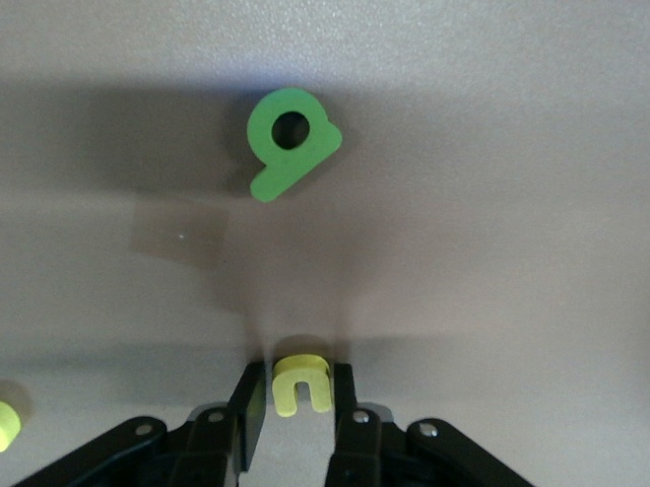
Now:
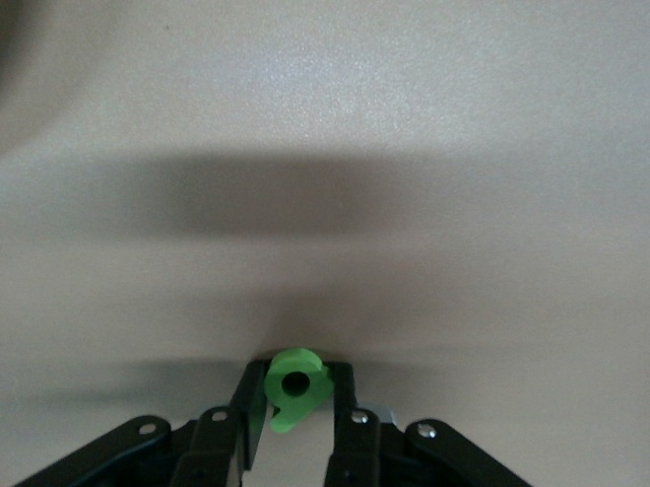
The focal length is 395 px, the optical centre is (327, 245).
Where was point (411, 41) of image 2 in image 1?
out of view
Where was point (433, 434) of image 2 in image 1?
on the gripper
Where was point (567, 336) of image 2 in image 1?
[614, 105]
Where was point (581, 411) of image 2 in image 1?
[607, 206]
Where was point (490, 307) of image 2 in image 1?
[535, 55]
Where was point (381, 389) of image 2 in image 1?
[390, 159]
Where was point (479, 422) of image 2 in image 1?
[497, 213]
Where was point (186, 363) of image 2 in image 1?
[138, 102]
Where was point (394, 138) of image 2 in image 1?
out of view
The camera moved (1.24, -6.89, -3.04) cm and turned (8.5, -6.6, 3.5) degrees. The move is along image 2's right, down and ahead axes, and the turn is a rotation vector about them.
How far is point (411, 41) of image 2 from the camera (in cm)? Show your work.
In image 1: out of view, so can't triangulate
Depth ≈ 12.8 cm
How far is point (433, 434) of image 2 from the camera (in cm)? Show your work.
In image 1: it moves with the camera, so can't triangulate
Depth ≈ 10.6 cm
